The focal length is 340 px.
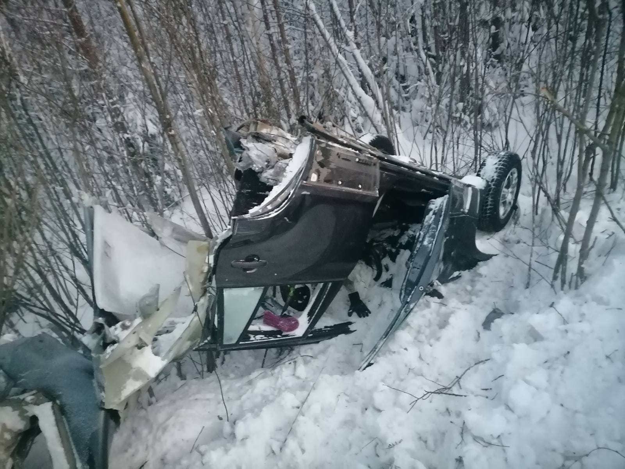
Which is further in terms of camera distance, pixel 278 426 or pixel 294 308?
pixel 294 308

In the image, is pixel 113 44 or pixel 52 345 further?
pixel 113 44

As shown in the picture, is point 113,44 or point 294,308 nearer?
point 294,308

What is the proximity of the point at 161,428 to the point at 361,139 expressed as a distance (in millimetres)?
3094

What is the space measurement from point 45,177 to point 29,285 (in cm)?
107

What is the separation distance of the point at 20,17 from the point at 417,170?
418 cm

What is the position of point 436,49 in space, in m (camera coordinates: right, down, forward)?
(2.28, -3.41, 6.18)

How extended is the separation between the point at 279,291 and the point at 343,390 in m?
1.05

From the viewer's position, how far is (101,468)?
70.0 inches

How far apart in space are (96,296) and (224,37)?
4.63 m

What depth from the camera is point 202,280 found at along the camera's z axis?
7.19 feet

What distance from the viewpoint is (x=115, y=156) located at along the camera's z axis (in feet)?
16.7

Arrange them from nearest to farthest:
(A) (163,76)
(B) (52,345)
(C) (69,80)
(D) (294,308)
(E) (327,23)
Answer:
(B) (52,345) < (D) (294,308) < (C) (69,80) < (A) (163,76) < (E) (327,23)

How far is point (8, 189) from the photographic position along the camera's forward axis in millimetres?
2682

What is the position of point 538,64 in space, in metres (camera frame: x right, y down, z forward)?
(2.34, -1.76, 3.48)

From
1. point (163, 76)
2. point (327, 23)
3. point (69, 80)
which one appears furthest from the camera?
point (327, 23)

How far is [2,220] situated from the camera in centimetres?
260

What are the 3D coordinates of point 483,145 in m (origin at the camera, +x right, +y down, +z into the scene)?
(2.70, -1.41, 5.32)

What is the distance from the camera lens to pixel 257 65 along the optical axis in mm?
4996

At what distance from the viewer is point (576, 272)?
7.75 ft

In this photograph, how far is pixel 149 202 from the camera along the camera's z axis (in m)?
4.97

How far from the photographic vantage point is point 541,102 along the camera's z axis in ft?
11.5

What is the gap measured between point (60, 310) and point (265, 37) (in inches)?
197
